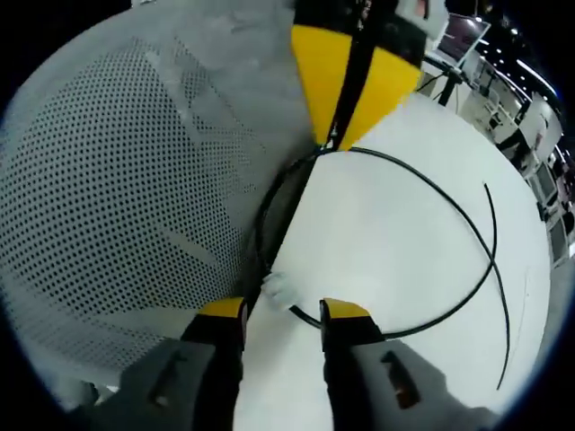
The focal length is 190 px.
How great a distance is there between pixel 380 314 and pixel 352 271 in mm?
51

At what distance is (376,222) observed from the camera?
7.27 inches

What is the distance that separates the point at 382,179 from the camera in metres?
0.210

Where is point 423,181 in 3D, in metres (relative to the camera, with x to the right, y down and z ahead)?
(0.189, -0.050, 0.211)

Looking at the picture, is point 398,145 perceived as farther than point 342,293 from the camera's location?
Yes

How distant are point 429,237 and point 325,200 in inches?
5.25

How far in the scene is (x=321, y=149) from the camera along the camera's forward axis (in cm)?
23.1

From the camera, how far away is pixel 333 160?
221mm

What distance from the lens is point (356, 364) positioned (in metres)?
0.048

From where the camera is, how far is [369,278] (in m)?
0.159

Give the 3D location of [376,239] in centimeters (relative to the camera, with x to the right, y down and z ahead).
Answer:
(9.1, 2.2, 17.6)

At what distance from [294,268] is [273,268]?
0.018 m

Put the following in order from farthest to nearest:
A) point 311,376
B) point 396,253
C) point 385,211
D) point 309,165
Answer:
point 309,165 > point 385,211 > point 396,253 > point 311,376

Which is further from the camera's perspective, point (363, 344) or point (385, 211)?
point (385, 211)

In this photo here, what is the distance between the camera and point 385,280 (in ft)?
0.518

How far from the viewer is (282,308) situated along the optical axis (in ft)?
0.468

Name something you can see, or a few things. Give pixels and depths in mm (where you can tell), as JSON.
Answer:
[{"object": "cable", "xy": [457, 207]}, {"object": "gland", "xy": [280, 289], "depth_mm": 149}]

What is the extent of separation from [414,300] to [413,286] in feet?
0.047
